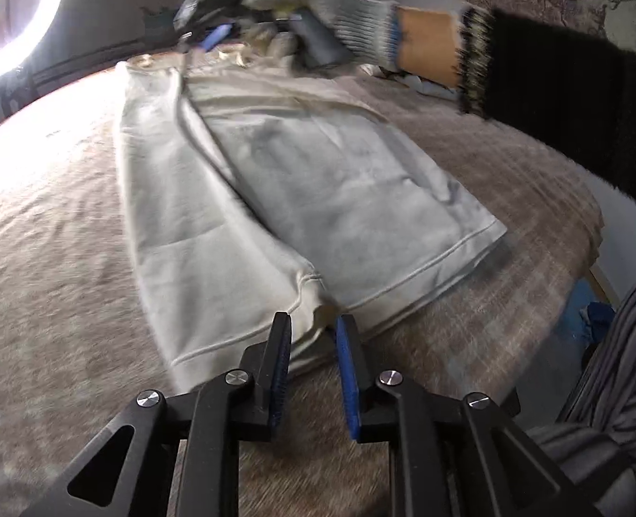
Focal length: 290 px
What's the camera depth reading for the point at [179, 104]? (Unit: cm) roughly 26 cm
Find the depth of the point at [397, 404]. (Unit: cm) roughly 7 cm
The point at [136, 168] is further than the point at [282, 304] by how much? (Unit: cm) roughly 4 cm
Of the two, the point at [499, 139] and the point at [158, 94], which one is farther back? the point at [499, 139]
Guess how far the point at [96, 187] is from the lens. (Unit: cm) roughly 18 cm
